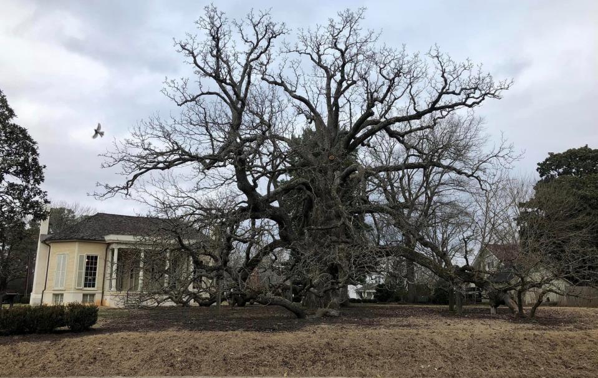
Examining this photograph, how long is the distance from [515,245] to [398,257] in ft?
33.4

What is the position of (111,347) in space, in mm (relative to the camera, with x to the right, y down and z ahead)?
(-4214, 3561, 10297)

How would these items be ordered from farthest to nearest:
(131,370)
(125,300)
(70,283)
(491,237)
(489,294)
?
(70,283) → (491,237) → (489,294) → (125,300) → (131,370)

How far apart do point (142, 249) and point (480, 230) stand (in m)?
15.3

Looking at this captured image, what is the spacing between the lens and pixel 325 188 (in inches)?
742

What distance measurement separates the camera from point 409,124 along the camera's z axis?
77.4ft

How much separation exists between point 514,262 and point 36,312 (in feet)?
53.5

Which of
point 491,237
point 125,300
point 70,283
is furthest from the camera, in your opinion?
point 70,283

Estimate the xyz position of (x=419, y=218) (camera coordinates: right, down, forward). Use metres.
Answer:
(4.59, 1.11, 17.42)

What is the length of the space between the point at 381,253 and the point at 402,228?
1.53 meters

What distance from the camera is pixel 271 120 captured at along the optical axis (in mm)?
17406

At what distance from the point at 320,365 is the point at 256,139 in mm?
9105

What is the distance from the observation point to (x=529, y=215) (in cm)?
2447

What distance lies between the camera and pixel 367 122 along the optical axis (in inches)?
772

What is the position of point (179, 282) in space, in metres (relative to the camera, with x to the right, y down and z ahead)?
(-3.48, 2.73, 13.30)

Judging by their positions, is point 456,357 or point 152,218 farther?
point 152,218

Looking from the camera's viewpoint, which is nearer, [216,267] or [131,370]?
[131,370]

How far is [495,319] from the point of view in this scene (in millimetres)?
16078

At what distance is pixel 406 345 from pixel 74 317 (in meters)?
8.64

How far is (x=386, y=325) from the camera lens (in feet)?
44.7

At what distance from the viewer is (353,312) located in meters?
20.5

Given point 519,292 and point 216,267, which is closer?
point 216,267

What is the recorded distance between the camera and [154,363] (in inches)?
369
